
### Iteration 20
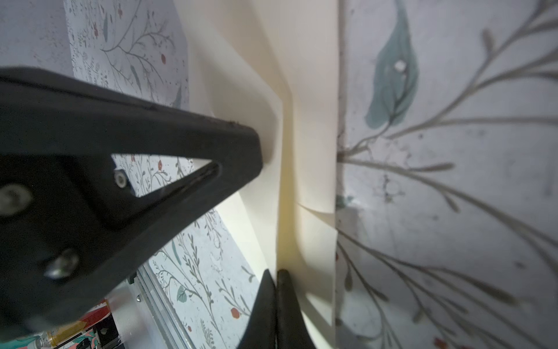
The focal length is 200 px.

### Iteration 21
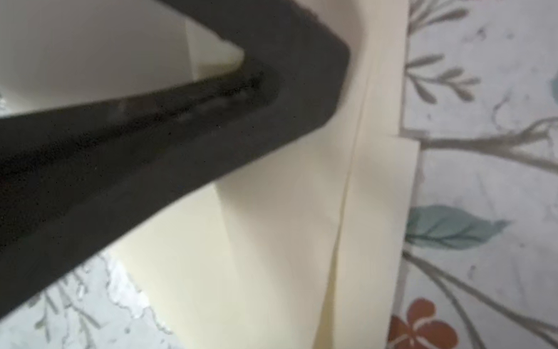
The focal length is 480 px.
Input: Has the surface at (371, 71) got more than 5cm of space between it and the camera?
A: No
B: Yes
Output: B
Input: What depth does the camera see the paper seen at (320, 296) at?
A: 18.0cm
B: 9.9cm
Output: B
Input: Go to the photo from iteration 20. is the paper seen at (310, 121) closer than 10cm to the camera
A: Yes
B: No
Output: A
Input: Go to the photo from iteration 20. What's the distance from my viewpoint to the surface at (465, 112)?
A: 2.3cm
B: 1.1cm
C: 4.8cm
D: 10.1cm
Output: C
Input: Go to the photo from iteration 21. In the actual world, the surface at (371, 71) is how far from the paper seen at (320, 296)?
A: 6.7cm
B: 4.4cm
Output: B
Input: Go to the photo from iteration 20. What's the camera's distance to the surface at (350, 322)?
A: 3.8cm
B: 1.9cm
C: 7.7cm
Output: C
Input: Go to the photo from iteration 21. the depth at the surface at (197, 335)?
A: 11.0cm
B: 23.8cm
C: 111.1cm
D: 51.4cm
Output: A
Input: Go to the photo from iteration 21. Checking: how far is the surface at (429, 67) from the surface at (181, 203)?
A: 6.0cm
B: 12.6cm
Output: A
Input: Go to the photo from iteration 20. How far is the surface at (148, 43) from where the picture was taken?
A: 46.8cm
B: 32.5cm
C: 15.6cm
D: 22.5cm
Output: C
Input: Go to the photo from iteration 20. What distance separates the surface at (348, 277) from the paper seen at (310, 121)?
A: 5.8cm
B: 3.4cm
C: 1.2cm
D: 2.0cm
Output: A
